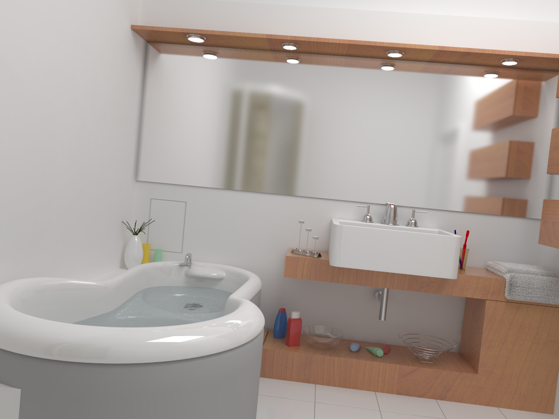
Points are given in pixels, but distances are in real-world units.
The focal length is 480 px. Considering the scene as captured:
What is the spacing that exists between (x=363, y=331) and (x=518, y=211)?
1199mm

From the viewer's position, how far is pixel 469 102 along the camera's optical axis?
2.93 meters

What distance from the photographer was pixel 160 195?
313 cm

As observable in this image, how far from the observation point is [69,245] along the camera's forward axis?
2371 millimetres

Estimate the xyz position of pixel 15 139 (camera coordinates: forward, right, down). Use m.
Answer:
(1.88, -1.02, -0.27)

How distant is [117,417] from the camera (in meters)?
1.30

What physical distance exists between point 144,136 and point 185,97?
366 mm

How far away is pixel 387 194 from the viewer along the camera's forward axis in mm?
2994

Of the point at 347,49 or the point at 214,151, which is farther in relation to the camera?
the point at 214,151

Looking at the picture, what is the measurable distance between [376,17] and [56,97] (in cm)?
182

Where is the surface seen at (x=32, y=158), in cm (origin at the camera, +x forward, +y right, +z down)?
(200, -102, -21)

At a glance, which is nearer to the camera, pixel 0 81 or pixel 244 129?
pixel 0 81

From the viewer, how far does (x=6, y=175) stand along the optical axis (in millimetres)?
1848

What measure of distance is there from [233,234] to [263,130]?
2.26 feet

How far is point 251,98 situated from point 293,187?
2.03ft

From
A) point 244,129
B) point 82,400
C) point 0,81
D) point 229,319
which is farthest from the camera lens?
point 244,129

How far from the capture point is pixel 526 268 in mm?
2684

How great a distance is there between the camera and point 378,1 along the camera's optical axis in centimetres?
296

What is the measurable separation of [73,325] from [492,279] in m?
2.15

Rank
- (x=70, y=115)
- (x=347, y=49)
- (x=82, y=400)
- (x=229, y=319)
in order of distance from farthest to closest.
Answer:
(x=347, y=49)
(x=70, y=115)
(x=229, y=319)
(x=82, y=400)

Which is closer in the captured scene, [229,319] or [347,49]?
[229,319]

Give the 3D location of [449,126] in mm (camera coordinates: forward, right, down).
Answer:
(2947, 1035, -503)

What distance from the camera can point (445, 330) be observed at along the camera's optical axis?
3.01 m
